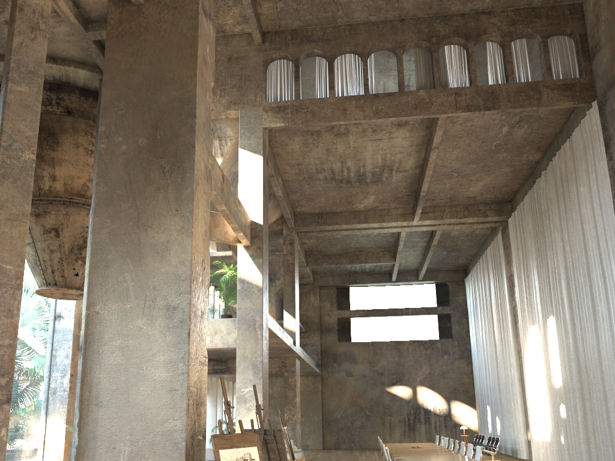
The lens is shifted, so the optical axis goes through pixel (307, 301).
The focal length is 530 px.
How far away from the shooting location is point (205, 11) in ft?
20.3

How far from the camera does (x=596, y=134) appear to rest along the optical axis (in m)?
12.2

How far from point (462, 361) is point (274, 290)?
10603 millimetres

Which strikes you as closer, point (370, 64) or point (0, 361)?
point (0, 361)

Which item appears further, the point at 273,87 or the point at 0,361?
the point at 273,87

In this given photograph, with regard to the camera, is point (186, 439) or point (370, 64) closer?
point (186, 439)

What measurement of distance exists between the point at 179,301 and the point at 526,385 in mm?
15889

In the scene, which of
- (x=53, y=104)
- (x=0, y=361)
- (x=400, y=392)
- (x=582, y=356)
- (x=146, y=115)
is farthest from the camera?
(x=400, y=392)

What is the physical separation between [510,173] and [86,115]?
45.4 feet

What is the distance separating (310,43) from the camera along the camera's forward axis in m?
13.6

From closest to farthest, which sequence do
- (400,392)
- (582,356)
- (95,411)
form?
(95,411) < (582,356) < (400,392)

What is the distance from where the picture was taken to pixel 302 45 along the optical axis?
44.6 ft

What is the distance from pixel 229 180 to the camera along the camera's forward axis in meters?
15.3

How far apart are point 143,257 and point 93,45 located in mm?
3215

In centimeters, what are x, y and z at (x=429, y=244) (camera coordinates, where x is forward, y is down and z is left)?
(2362, -259, -544)

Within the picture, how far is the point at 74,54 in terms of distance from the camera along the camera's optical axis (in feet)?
23.0

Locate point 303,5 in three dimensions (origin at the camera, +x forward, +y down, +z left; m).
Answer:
(12.96, -7.28, 0.10)

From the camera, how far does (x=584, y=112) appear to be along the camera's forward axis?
43.1ft

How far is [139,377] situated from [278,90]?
421 inches

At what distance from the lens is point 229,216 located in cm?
1071

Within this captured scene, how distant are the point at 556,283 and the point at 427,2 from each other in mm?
8220

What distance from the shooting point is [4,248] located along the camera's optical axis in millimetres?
4815

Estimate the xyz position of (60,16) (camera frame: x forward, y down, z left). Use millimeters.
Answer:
(6351, -3435, 2974)
